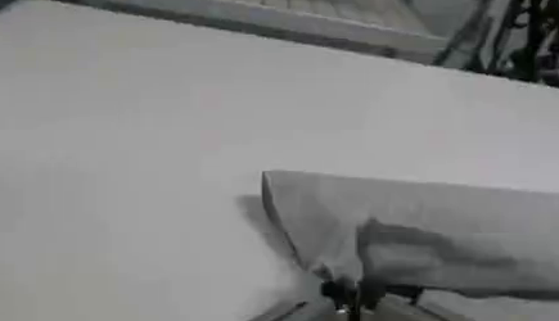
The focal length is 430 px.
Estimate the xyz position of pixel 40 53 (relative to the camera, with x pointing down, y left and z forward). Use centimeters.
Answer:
(-9.7, 21.6, 41.6)

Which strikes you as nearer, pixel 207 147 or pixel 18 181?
pixel 18 181

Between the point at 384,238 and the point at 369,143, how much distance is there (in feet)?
0.491

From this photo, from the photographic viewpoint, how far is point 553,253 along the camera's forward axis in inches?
10.48

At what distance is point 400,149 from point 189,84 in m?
0.206

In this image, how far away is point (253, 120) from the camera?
0.377m

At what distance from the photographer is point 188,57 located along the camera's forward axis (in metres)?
0.465

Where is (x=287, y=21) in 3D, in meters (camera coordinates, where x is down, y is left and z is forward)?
(-0.293, -0.019, 0.915)

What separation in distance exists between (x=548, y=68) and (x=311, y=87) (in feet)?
3.434

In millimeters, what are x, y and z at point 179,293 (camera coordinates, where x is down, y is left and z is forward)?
(68, 50, 217)

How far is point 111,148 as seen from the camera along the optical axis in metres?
0.312

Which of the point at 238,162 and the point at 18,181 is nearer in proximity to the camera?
the point at 18,181

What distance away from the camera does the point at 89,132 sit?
1.060 ft

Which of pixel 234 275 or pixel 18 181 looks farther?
pixel 18 181

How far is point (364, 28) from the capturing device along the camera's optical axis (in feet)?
3.063

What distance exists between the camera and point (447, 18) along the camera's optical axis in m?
1.278

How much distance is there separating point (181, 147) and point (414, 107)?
26.6 centimetres

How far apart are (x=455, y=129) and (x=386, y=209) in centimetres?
20.1

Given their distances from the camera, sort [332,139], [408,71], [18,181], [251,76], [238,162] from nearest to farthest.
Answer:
[18,181], [238,162], [332,139], [251,76], [408,71]

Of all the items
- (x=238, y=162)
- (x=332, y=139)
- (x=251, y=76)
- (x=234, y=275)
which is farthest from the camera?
(x=251, y=76)

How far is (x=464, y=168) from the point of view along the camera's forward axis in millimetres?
370

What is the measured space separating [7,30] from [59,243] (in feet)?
0.994

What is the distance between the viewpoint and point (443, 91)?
0.521m
